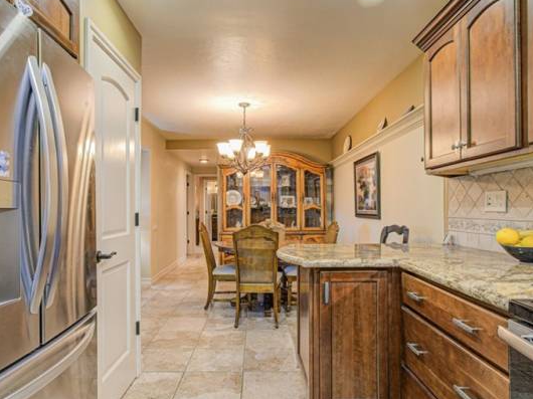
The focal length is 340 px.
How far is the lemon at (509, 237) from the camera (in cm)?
164.7
